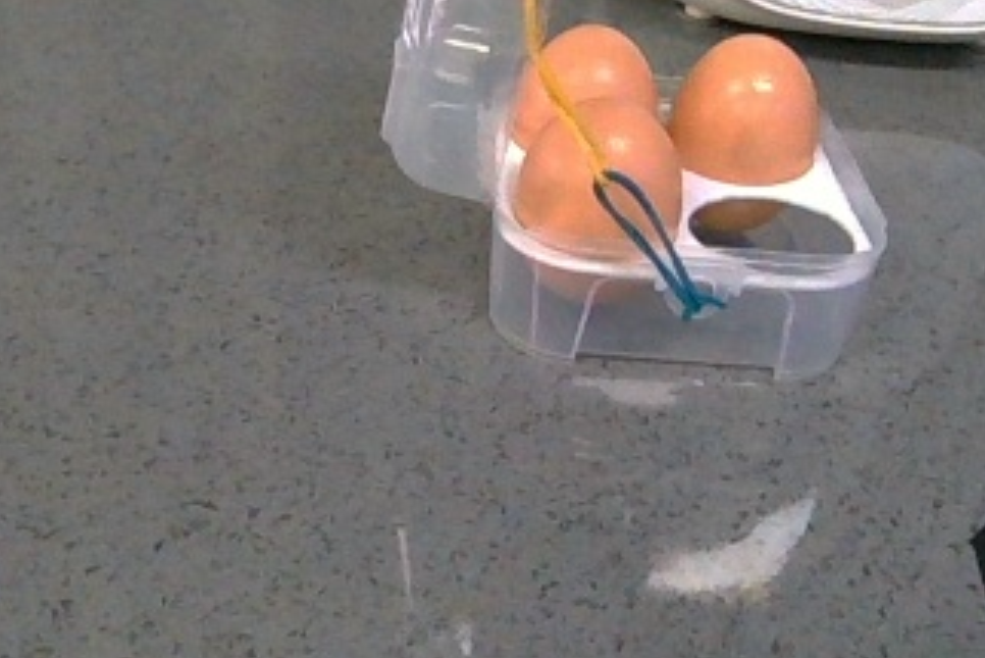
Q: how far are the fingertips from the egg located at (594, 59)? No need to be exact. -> About 0.25 m
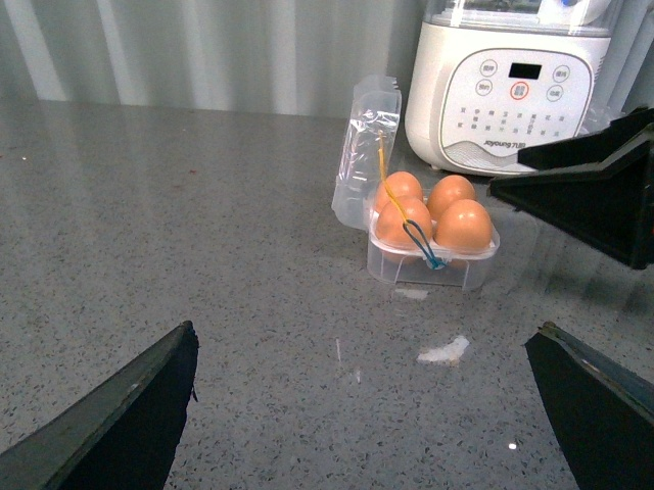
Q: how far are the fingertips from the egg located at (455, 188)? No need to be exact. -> About 0.26 m
